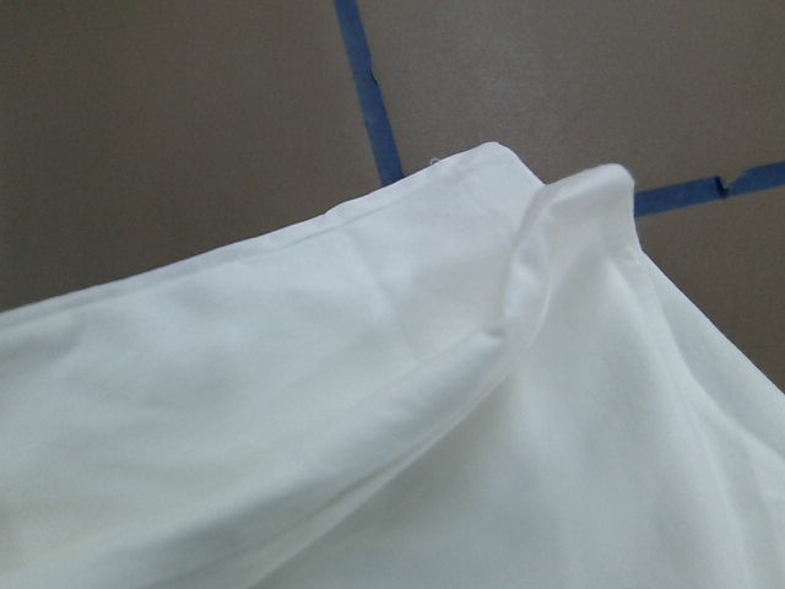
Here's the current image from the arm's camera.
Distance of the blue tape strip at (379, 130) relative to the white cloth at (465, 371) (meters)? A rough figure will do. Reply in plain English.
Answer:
Straight line: 0.11 m.
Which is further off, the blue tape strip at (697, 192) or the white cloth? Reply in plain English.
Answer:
The blue tape strip is the farther one.
